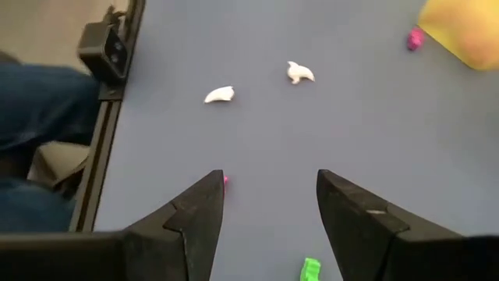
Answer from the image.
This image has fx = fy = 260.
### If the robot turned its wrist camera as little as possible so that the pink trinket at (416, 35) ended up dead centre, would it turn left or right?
Right

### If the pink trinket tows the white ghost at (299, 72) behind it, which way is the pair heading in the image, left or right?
Right

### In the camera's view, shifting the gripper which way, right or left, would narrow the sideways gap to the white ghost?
Right

